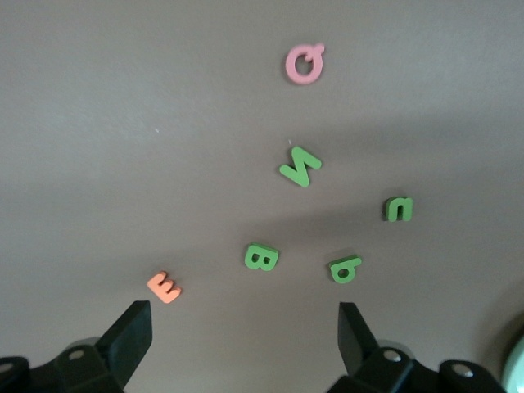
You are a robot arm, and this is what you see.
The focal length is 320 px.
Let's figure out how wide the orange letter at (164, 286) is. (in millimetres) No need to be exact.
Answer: 23
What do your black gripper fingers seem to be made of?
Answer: Black plastic, with metal screws
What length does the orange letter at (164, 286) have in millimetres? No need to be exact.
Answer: 33
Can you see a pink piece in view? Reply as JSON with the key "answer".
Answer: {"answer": "yes"}
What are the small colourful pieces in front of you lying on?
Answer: A plain grey surface
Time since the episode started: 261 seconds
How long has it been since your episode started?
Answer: 261 seconds
